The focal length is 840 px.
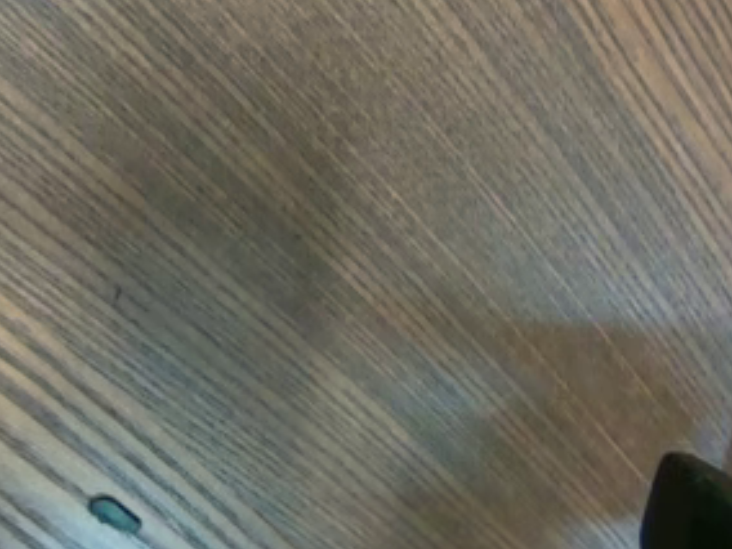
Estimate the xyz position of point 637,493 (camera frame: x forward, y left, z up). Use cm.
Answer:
(23.7, -6.9, -5.6)

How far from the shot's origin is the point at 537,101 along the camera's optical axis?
6.96 inches

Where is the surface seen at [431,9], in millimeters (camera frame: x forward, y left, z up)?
(159, -12, 50)

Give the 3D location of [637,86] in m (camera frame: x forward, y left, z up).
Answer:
(0.185, -0.056, 0.040)

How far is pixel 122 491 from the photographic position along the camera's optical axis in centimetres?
17.4

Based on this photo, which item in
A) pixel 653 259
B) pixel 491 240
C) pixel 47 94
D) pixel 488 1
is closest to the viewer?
pixel 47 94

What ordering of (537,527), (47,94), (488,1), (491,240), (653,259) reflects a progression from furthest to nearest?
(537,527) > (653,259) > (491,240) > (488,1) > (47,94)

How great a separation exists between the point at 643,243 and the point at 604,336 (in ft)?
0.078

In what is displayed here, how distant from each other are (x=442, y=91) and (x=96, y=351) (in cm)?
8.5

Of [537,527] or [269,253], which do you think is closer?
[269,253]

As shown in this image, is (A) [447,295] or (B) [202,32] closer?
(B) [202,32]

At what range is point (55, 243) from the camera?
0.483 feet

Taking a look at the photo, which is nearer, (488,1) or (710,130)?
(488,1)

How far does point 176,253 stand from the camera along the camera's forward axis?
158 mm

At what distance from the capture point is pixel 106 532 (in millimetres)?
176

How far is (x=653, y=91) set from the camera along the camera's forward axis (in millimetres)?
187

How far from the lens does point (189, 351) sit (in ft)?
0.548

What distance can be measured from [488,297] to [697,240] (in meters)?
0.055

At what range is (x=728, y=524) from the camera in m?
0.088

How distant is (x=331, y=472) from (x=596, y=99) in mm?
100

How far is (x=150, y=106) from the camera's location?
0.145m

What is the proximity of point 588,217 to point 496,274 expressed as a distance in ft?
0.080

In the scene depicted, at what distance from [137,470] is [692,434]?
145mm
